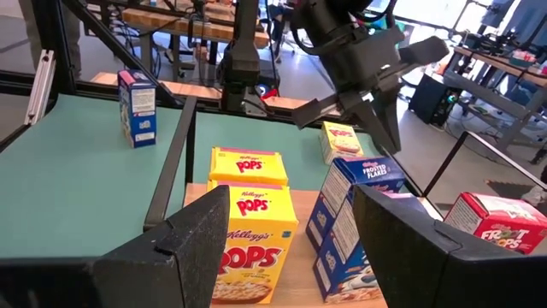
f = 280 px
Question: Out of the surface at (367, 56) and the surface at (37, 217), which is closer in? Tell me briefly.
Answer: the surface at (367, 56)

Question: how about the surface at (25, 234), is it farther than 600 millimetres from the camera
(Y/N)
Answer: N

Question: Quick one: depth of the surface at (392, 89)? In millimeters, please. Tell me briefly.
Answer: Depth: 310 millimetres.

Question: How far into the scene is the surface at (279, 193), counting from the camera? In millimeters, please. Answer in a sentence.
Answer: I'd estimate 232 millimetres.

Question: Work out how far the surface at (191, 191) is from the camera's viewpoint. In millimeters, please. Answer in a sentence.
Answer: The surface at (191, 191) sits about 391 millimetres away.

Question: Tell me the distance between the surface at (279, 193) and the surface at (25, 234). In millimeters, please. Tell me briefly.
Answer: 322 millimetres or so.

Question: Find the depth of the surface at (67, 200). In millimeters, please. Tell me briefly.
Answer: 382 millimetres from the camera.

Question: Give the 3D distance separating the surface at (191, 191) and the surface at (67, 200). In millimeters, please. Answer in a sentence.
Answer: They're about 172 millimetres apart.

